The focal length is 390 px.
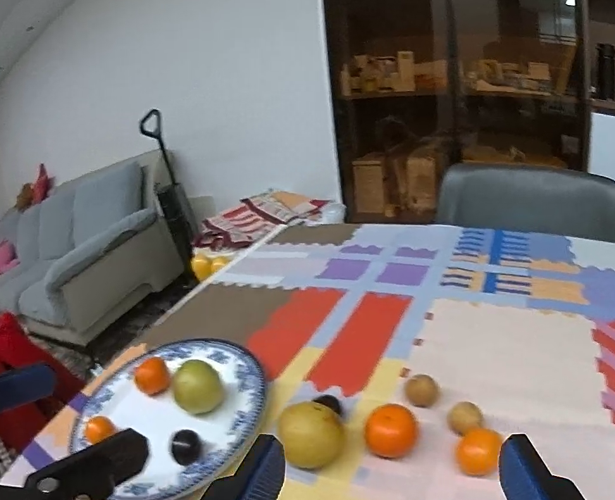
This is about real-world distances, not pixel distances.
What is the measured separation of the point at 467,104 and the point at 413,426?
45.83 inches

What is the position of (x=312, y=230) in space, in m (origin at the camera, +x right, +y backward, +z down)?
(0.008, -0.744, -0.038)

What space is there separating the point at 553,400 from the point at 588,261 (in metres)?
0.323

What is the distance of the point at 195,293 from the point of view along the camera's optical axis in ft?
1.890

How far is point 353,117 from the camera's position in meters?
1.354

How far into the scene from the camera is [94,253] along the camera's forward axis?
170.3 cm

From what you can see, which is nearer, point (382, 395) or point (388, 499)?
point (388, 499)

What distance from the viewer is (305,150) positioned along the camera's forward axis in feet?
5.703

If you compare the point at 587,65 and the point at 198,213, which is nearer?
the point at 587,65

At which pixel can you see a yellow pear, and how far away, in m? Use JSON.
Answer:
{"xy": [311, 435], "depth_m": 0.237}

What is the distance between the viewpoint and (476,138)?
1.165 metres

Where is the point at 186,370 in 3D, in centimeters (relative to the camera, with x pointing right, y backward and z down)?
(-10.9, -31.7, 9.8)

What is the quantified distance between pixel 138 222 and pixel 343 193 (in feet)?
3.813

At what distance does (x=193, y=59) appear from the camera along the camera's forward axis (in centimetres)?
180.4

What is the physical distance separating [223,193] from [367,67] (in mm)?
1028

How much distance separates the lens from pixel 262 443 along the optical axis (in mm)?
102

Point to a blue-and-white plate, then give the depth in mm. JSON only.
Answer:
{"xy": [252, 398], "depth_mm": 320}

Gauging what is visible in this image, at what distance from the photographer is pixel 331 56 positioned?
1.239 m

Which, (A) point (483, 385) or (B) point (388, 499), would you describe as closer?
(B) point (388, 499)

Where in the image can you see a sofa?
(69, 253)
